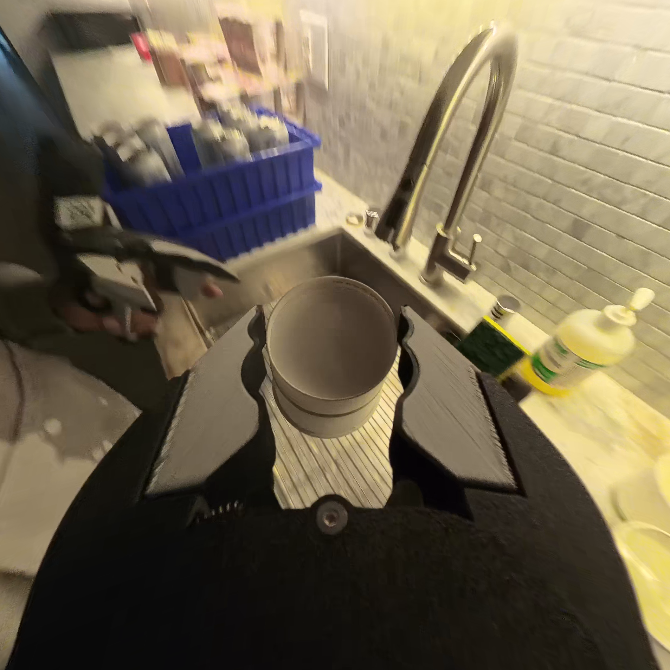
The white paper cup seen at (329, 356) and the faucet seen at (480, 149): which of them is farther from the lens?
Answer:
faucet
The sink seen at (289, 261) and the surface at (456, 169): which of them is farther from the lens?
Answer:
sink seen at (289, 261)
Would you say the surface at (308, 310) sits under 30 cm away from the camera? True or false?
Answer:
True
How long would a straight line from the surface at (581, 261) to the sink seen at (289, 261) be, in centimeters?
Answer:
58.5
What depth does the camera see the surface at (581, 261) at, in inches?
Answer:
17.2
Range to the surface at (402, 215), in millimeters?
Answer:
316
